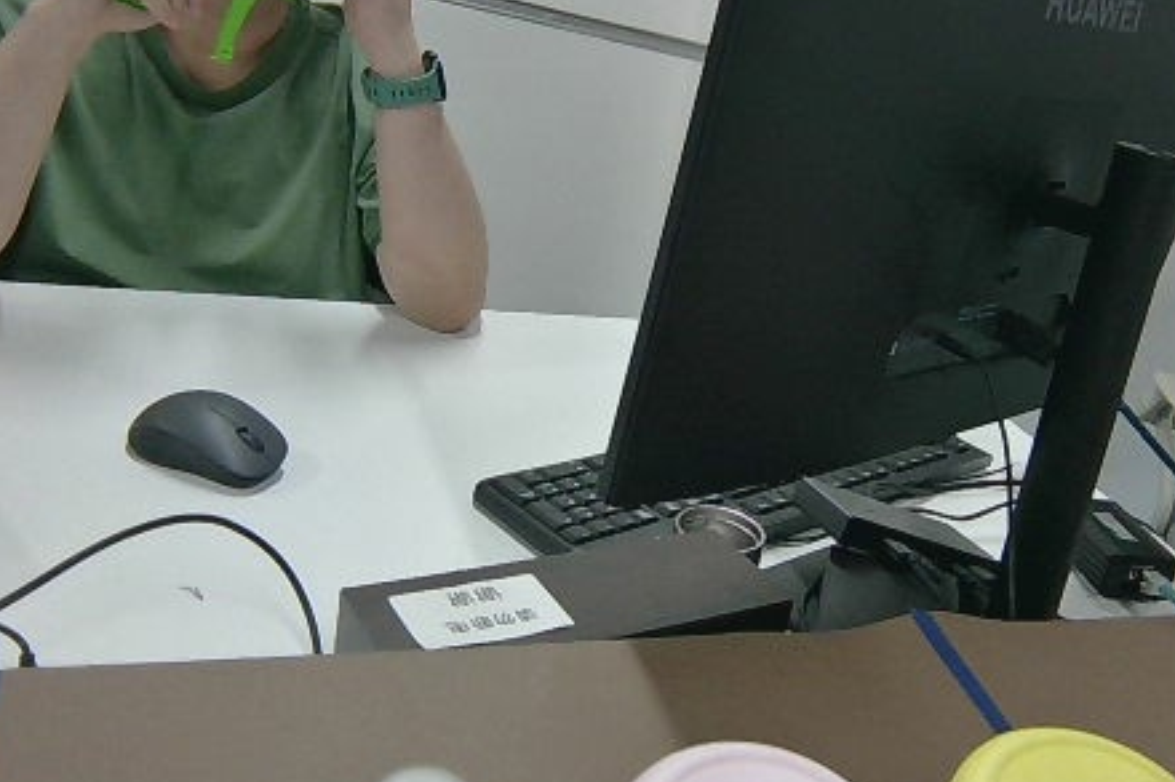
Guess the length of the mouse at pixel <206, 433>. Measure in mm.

Approx. 99 mm.

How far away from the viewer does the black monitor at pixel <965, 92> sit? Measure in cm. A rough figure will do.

Approx. 62 cm.

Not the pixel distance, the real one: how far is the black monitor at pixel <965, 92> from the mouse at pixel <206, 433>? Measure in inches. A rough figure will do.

Approx. 21 in.

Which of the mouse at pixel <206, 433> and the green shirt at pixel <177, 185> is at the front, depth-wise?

The mouse.

